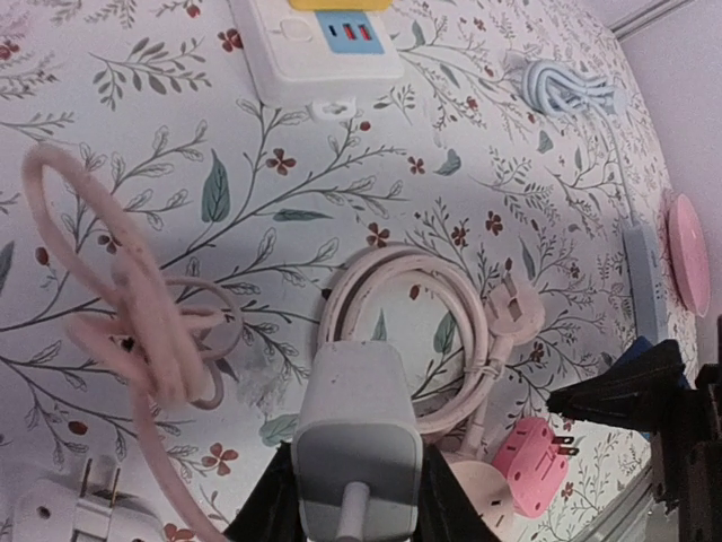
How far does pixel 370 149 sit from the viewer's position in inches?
8.17

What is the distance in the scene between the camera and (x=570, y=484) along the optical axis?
24.7 cm

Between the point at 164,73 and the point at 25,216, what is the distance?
0.095 metres

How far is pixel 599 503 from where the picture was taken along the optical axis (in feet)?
0.880

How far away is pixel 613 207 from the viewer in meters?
0.350

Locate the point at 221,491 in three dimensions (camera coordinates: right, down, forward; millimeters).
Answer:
(-59, 98, 140)

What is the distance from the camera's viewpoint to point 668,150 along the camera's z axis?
0.544 meters

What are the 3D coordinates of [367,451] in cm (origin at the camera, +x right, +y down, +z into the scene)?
(0.2, 3.7, 7.2)

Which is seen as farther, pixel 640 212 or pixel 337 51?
pixel 640 212

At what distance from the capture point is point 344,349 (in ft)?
0.367

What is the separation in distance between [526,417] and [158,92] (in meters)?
0.292

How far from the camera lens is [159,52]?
0.521ft

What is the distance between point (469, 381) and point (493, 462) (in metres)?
0.066

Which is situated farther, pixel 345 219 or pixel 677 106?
pixel 677 106

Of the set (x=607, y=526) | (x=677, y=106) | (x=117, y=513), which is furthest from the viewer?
(x=677, y=106)

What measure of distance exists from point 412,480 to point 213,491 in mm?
111

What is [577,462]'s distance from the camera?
254 mm
